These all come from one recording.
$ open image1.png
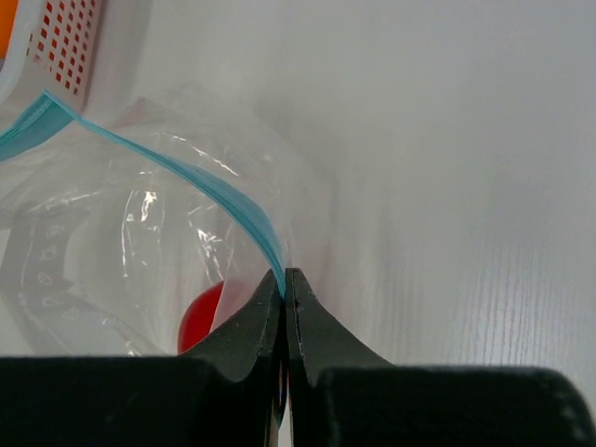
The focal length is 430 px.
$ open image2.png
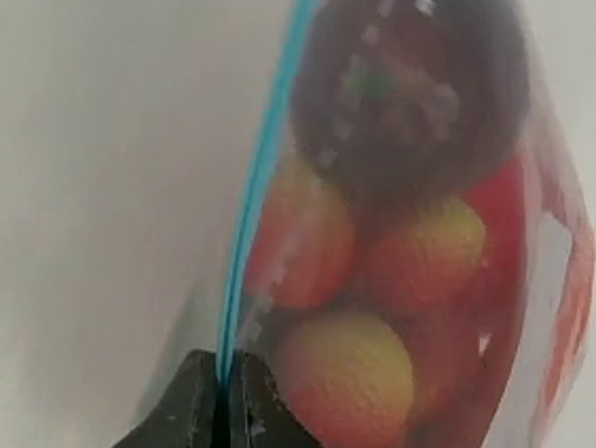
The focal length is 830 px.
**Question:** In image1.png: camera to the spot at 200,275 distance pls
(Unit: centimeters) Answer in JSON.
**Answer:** {"result_cm": 31.5}

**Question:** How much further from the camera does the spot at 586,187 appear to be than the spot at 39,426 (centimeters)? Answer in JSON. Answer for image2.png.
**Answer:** {"result_cm": 9.9}

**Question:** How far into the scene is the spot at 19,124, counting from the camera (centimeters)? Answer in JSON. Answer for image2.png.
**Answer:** {"result_cm": 30.2}

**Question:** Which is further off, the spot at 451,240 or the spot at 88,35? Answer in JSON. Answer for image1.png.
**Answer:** {"result": "spot at 88,35"}

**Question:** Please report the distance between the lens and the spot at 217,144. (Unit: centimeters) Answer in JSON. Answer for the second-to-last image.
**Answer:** {"result_cm": 33.3}

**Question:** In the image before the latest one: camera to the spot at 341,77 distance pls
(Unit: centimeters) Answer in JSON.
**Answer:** {"result_cm": 32.5}

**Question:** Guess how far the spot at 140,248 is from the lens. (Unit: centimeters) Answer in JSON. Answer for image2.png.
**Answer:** {"result_cm": 32.4}

